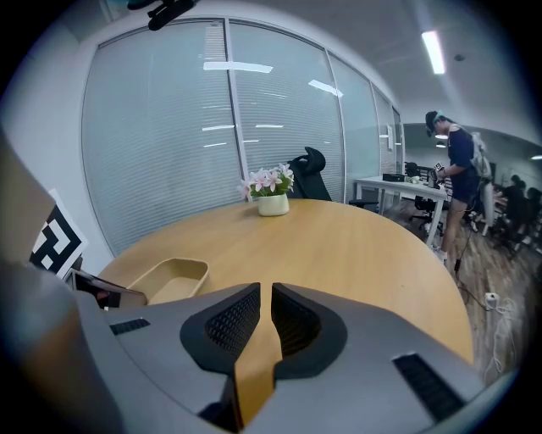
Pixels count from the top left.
Q1. Distance of the container located at x=170, y=279 from camera < 100mm?
A1. Nope

Q2. Distance of point x=309, y=160 from camera < 500mm?
A2. Nope

Q3. Distance of point x=231, y=206 from camera < 500mm?
A3. Nope

Q4. Distance of point x=287, y=267 from camera < 90mm?
A4. Nope

Q5. Distance of point x=190, y=156 from camera < 340mm?
A5. Nope

